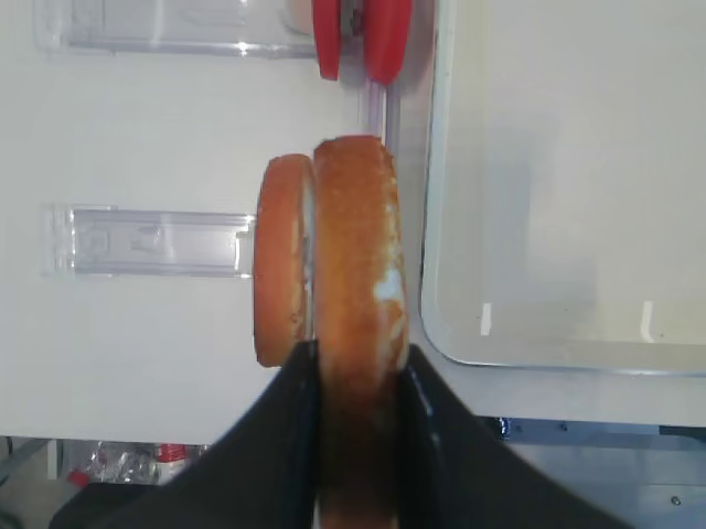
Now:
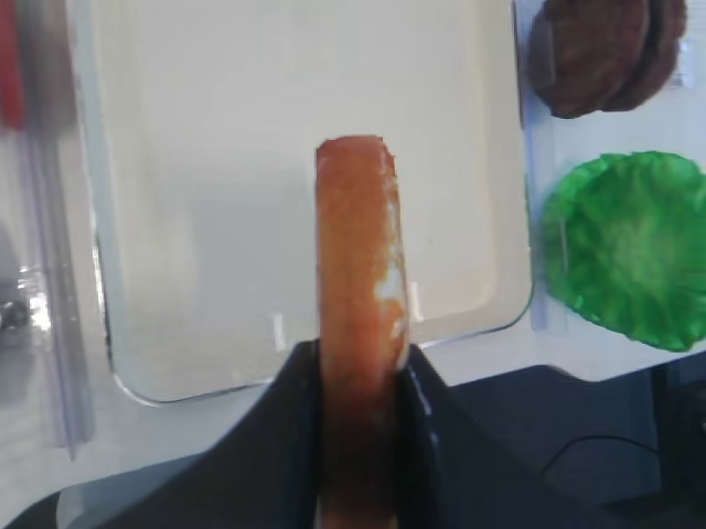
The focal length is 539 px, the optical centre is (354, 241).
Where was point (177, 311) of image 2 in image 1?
[483, 273]
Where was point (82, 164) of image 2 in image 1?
[424, 119]
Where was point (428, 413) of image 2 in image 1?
on the gripper
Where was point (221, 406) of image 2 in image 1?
[508, 375]
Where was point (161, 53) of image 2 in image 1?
[516, 10]
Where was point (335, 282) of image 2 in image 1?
moved
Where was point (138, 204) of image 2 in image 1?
[466, 163]
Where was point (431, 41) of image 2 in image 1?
out of view
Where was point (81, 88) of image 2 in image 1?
[436, 45]
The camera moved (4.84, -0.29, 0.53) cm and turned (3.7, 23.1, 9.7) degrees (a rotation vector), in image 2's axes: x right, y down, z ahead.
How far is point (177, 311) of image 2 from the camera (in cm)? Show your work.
Same point in image 1: (483, 273)
Lens distortion: small
With the camera's turn undone = (483, 273) rotated by (-3.7, -23.1, -9.7) degrees = (270, 304)
Disparity in x = 270 - 177 = 93 px
Pixels from centre = 270 - 354 = -84 px
Depth = (focal length * move right - pixels from centre * move ahead) / disparity = (539 * 4.84 - (-84) * 0.53) / 93 = (2608.76 - (-44.52)) / 93 = 2653.28 / 93 = 28.5 cm
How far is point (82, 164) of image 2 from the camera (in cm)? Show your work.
Same point in image 1: (424, 119)
Lens distortion: small
With the camera's turn undone = (424, 119) rotated by (-3.7, -23.1, -9.7) degrees = (184, 160)
Disparity in x = 184 - 82 = 102 px
Pixels from centre = 184 - 354 = -170 px
Depth = (focal length * move right - pixels from centre * move ahead) / disparity = (539 * 4.84 - (-170) * 0.53) / 102 = (2608.76 - (-90.1)) / 102 = 2698.86 / 102 = 26.5 cm
